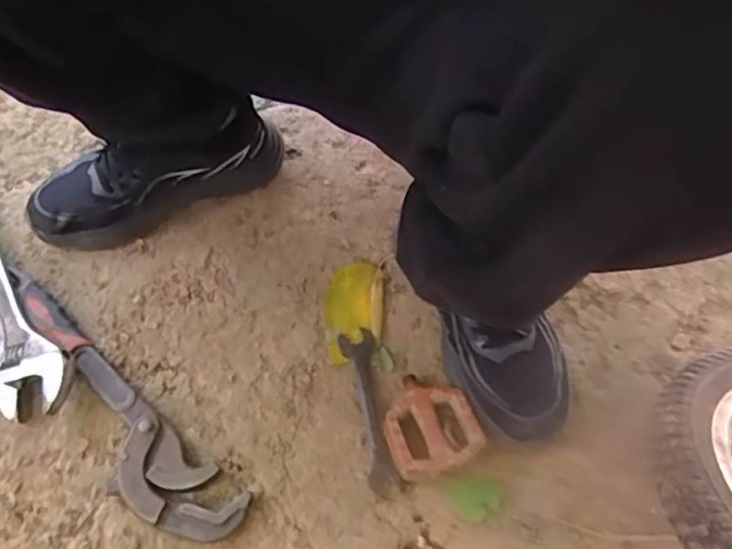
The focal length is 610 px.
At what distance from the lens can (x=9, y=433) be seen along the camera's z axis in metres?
0.52

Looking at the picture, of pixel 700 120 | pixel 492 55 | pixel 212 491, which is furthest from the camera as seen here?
pixel 212 491

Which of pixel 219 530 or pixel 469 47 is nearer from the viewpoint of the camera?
pixel 469 47

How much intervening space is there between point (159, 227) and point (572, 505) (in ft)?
1.60

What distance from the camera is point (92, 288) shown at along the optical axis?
603 millimetres

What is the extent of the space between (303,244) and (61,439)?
0.29m

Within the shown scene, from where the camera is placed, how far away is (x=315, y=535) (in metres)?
0.49

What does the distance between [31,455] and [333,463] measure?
0.26m

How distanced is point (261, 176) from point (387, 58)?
361 mm

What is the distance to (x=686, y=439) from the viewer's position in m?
0.45

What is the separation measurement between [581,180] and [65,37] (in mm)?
390

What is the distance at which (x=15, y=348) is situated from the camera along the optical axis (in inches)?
21.24

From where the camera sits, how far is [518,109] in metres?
0.23

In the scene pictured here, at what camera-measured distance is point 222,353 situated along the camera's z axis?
0.57 m

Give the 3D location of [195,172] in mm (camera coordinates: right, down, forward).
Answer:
(-171, -102, 606)

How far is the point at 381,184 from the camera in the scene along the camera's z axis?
2.289ft

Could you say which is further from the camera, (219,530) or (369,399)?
(369,399)

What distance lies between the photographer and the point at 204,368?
1.850ft

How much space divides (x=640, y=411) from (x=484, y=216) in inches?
15.51

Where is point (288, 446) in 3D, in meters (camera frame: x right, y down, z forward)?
(-0.068, 0.150, 0.530)

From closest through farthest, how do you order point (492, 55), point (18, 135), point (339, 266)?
point (492, 55), point (339, 266), point (18, 135)

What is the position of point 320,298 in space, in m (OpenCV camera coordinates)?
(-0.047, 0.024, 0.614)

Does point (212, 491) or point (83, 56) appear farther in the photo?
point (212, 491)
